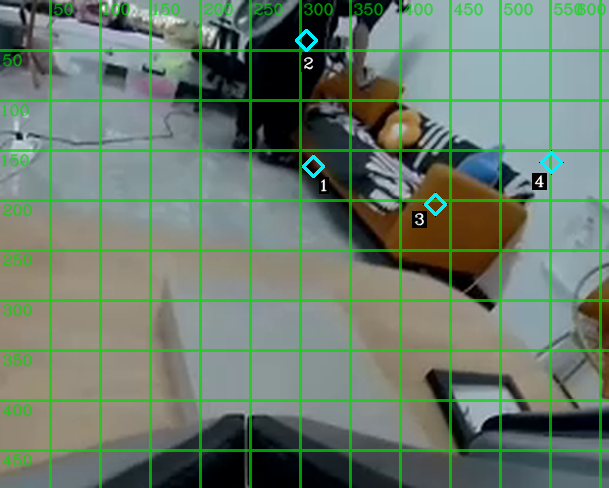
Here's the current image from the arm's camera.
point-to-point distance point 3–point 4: 2 ft.
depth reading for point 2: 6 ft.
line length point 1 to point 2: 3 ft.
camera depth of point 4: 5 ft.
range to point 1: 8 ft.
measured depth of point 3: 4 ft.
